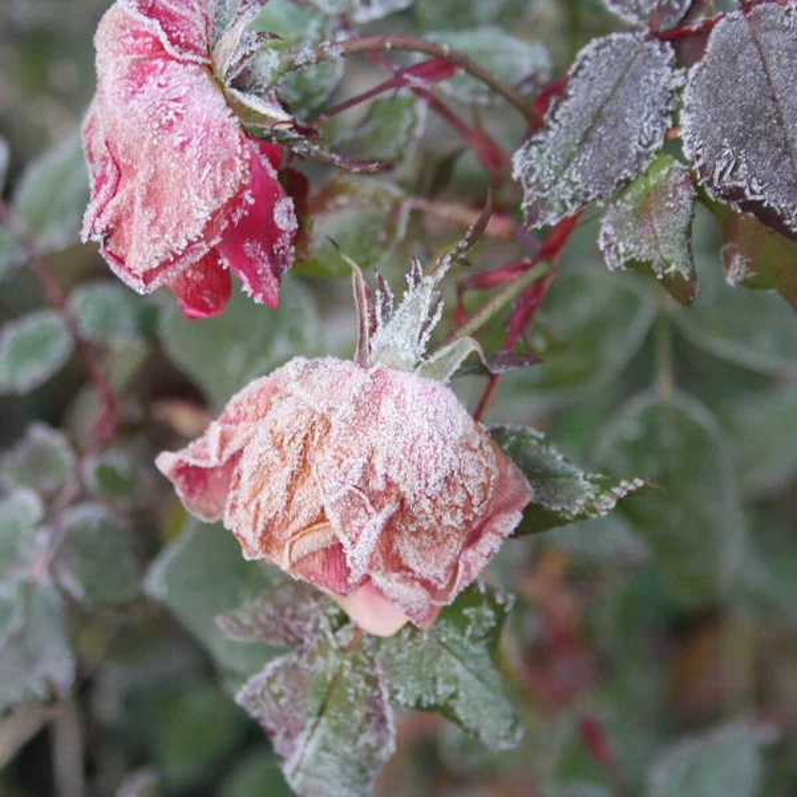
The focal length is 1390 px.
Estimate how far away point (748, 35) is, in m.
0.23
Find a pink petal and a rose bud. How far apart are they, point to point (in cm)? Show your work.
Pink petal: at (261, 234), depth ≈ 22.9 cm
Rose bud: at (361, 470), depth ≈ 21.0 cm
Difference in the image plane ≈ 4.2 cm
Depth difference = 22.9 - 21.0 = 1.9 cm
Distance = sqrt(difference in the image plane^2 + depth difference^2) = sqrt(4.2^2 + 1.9^2) = 4.6 cm
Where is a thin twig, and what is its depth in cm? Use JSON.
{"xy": [411, 47], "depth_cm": 23.6}
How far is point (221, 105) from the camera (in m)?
0.22
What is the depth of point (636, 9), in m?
0.25
